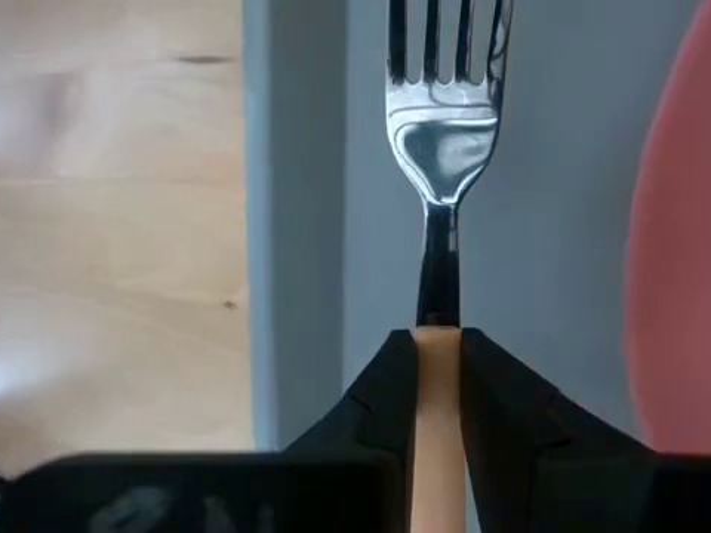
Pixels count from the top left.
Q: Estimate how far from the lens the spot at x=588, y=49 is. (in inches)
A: About 4.3 in
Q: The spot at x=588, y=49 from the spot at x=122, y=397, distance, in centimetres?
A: About 25.3 cm
